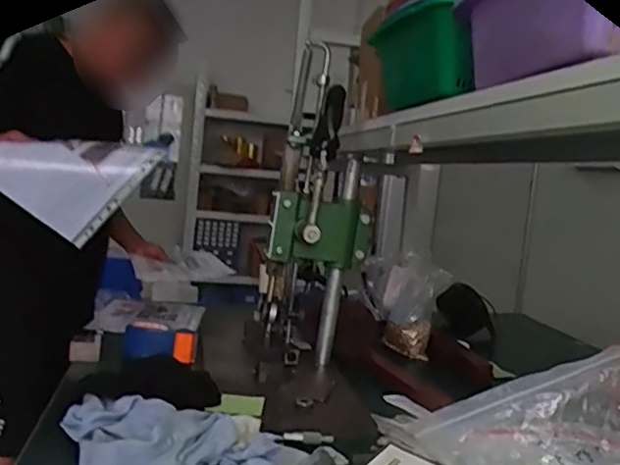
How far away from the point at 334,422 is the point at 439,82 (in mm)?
580

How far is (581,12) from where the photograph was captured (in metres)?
0.492

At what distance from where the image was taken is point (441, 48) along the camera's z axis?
2.521 ft

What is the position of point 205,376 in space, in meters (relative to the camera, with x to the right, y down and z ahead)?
(-0.166, 0.229, 0.996)

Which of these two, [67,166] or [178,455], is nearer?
[178,455]

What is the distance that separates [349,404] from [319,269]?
0.954ft

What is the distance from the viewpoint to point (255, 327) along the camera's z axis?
4.617ft

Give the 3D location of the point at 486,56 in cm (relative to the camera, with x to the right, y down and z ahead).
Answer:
(19.5, -19.5, 69.2)

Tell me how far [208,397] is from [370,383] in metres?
0.738

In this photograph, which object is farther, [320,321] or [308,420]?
[320,321]

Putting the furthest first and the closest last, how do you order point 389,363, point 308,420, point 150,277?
1. point 150,277
2. point 389,363
3. point 308,420

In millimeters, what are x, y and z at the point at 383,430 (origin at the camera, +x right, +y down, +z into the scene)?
(112, 304, 961)

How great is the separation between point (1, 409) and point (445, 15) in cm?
133.7

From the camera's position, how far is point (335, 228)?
1.246 metres

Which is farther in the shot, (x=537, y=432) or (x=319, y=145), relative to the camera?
(x=319, y=145)

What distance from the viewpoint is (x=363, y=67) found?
3.823 ft

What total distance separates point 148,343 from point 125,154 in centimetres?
40.1

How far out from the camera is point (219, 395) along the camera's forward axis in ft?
3.353

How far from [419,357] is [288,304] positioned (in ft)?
1.297

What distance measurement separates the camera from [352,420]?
108.2 cm

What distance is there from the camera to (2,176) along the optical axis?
1148 mm

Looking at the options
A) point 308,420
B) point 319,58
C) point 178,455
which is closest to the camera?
point 178,455

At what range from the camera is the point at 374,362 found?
163.1 cm
